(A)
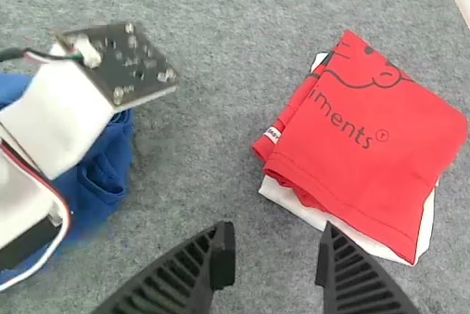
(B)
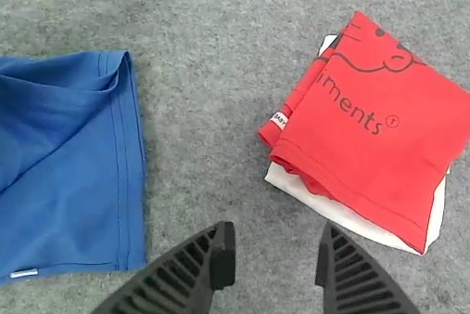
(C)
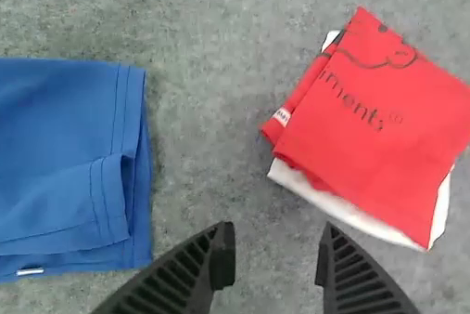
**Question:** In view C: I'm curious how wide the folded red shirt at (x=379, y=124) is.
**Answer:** Looks like 5.7 inches.

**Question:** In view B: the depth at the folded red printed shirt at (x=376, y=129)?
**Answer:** The folded red printed shirt at (x=376, y=129) sits about 14.1 inches away.

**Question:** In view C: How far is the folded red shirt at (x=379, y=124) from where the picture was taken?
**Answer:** Depth: 14.0 inches.

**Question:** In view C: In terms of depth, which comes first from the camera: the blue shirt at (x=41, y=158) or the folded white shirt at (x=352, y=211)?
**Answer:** The blue shirt is nearer.

